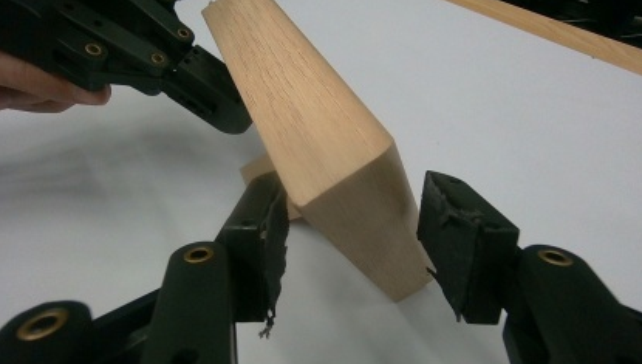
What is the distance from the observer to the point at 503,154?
9.50 inches

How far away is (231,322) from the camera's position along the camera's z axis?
0.175 ft

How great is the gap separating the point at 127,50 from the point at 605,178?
0.941 ft

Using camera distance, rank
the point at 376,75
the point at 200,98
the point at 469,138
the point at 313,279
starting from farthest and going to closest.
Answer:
the point at 376,75 > the point at 469,138 > the point at 313,279 > the point at 200,98

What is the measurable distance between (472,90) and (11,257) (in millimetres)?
351

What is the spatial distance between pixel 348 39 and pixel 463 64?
118 mm

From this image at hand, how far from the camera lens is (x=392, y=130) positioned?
10.25 inches

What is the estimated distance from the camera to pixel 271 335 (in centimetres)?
16.7

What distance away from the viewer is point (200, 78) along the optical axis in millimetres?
149

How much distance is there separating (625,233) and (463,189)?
0.592ft

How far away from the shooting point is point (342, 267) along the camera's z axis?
7.44 inches

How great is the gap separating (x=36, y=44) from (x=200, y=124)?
0.149 metres

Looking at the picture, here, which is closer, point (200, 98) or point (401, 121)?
point (200, 98)

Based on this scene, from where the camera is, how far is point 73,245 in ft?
0.664

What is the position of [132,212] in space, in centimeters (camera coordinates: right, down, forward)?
(-12.2, 2.0, 21.7)

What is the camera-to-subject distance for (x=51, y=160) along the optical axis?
0.249 metres

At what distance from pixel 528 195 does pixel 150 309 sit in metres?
0.226

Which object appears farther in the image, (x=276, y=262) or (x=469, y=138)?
(x=469, y=138)

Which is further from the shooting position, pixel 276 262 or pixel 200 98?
pixel 200 98

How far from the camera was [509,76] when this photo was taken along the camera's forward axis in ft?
0.991

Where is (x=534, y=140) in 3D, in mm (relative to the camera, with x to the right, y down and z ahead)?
(159, -31, 249)

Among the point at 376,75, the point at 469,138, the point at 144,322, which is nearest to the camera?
the point at 144,322

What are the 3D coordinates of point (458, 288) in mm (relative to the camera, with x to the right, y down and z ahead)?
(32, 25, 78)
